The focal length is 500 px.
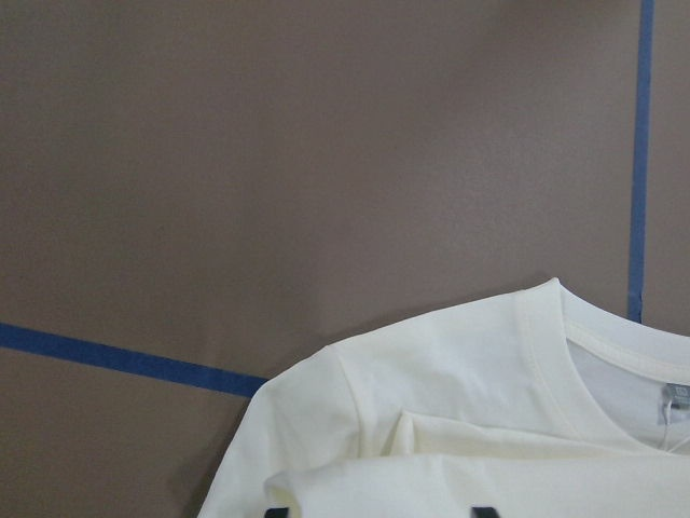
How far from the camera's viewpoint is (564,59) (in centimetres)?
31.6

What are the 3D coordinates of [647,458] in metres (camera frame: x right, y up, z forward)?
(0.156, -0.102, 0.259)

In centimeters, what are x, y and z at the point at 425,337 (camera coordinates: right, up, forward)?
(4.0, -3.8, 25.3)

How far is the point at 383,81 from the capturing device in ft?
0.945

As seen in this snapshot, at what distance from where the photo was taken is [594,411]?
262 millimetres

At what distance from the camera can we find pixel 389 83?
28.9 cm

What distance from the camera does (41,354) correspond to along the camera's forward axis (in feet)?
0.734

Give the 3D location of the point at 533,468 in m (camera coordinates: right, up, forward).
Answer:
(0.091, -0.100, 0.242)

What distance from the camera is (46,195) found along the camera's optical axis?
0.239 metres

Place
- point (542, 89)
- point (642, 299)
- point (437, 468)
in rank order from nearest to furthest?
point (437, 468) < point (642, 299) < point (542, 89)

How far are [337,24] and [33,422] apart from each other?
257 millimetres

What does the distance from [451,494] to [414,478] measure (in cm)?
2.1

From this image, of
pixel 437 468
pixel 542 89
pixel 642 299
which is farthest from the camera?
pixel 542 89

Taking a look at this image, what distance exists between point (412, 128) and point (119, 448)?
0.718ft

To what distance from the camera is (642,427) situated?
26.6 cm

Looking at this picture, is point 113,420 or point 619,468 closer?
point 113,420

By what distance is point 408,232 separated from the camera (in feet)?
0.885

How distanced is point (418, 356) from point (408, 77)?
0.526 feet

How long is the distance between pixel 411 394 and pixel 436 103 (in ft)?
0.541

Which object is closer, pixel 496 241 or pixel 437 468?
pixel 437 468

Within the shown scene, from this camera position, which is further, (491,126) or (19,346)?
(491,126)

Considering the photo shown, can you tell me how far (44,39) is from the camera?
257mm

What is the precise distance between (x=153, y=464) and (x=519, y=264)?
0.209m
